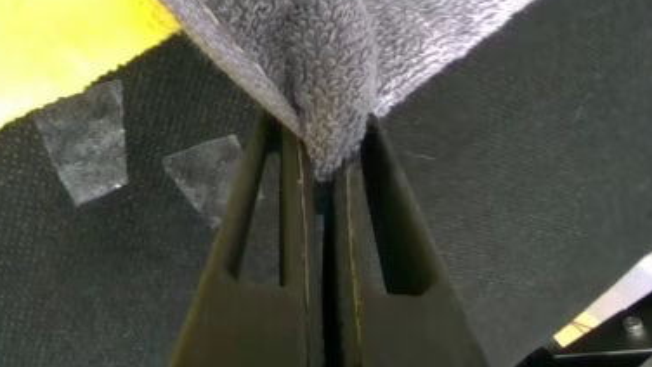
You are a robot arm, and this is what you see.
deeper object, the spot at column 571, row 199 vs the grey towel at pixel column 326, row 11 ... the spot at column 571, row 199
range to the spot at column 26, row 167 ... 11.7 centimetres
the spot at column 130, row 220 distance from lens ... 13.6 centimetres
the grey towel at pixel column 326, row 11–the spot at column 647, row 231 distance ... 21.5 centimetres
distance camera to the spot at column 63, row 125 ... 11.8 centimetres
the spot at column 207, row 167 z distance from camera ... 14.1 centimetres
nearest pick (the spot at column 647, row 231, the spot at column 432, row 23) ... the spot at column 432, row 23
